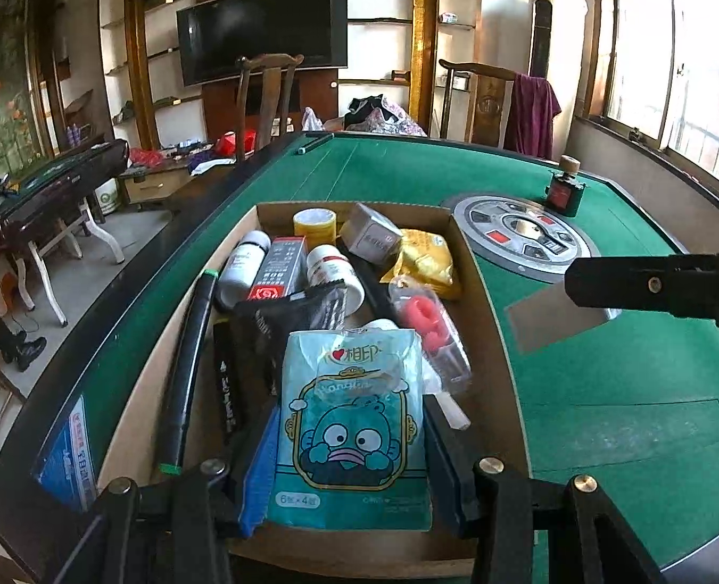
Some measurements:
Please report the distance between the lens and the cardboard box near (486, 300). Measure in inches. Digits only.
8.4
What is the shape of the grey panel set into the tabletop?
Round
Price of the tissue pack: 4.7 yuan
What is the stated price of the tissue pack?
4.7 yuan
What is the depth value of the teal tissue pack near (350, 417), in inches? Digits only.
3.9
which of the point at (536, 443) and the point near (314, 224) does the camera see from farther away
point near (314, 224)
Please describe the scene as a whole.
A room with a large window contains a green-topped table with a dark rim, on which an open box holds bottles, packets and other small goods. Wooden chairs stand at the far side of the table, one with a dark red cloth draped over it. A wall-mounted television, shelves and a cluttered low table can be seen in the background.
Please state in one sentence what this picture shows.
The picture shows a shallow cardboard box of assorted small items resting on a green-topped table, with gripper jaws visible at the edge of the view.
